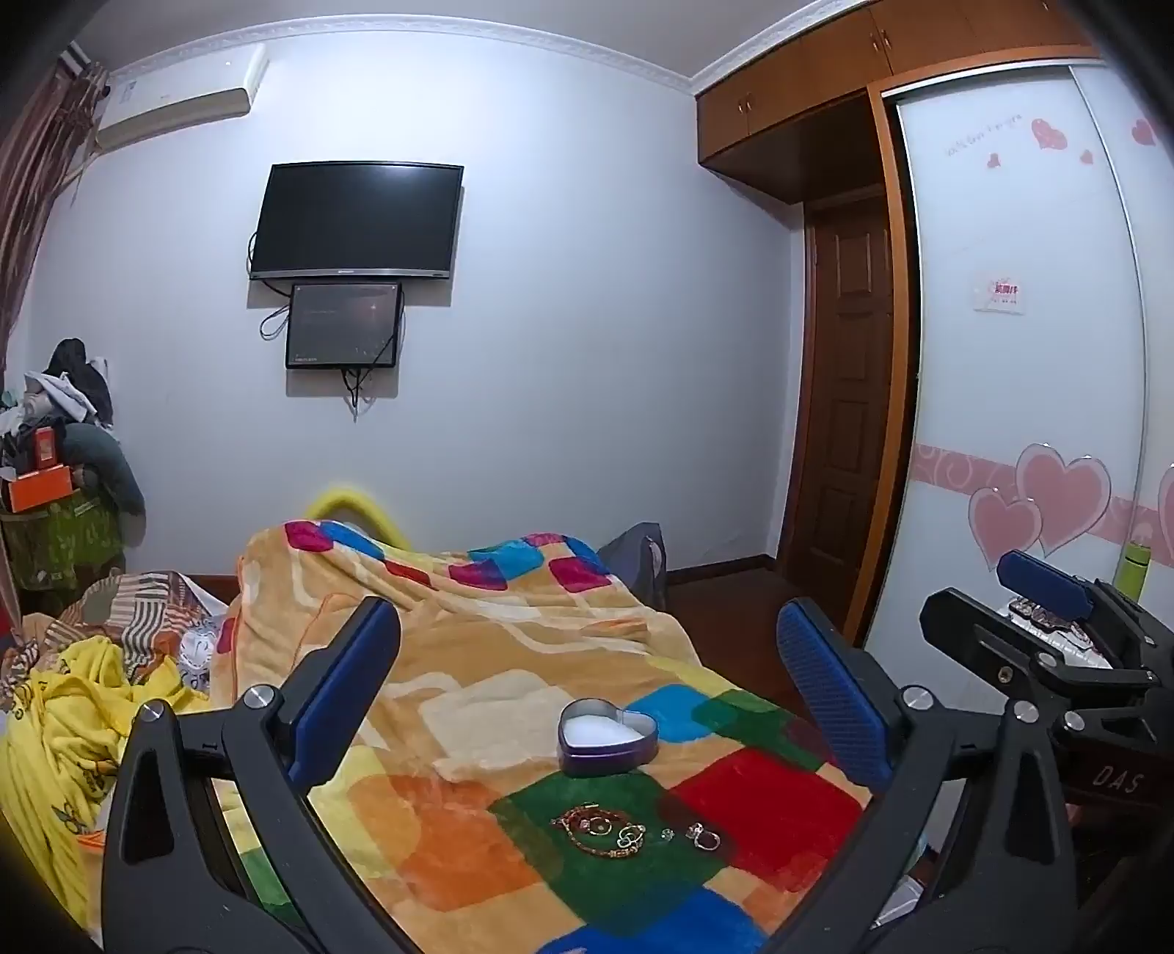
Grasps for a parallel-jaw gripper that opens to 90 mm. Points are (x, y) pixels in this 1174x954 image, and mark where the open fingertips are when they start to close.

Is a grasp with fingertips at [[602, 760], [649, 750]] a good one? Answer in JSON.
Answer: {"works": false, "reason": "too_narrow"}

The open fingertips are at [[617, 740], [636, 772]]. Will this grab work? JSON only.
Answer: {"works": true}

